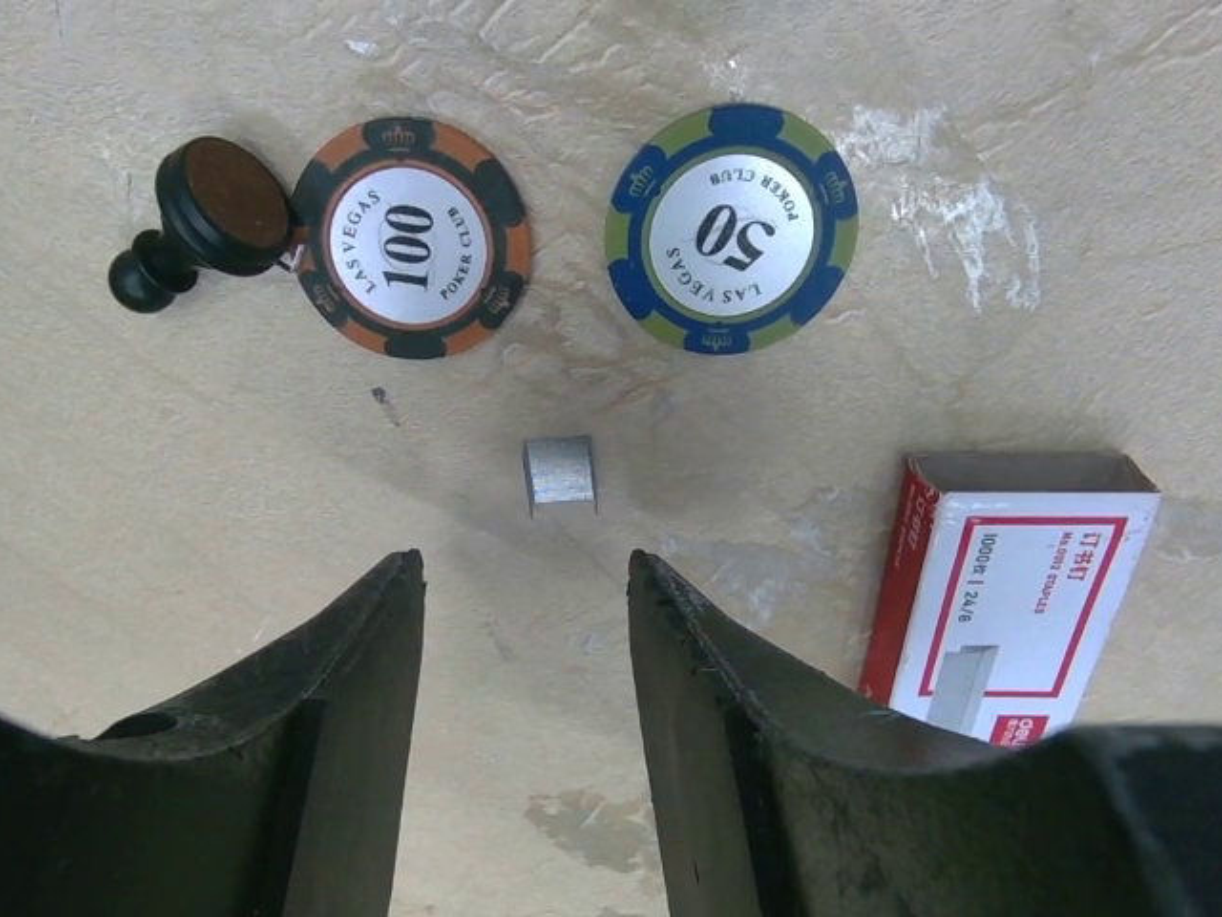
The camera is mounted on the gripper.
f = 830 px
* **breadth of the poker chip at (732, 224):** 39 mm
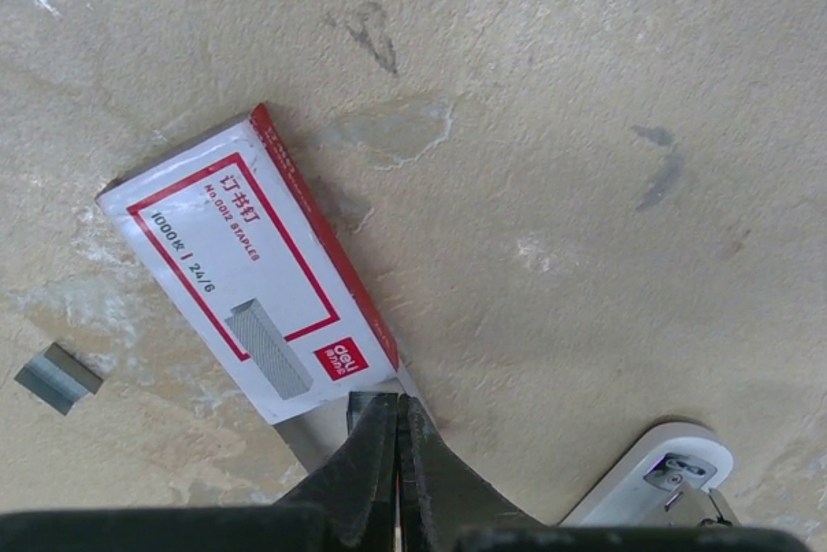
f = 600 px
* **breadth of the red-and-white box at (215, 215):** 38 mm
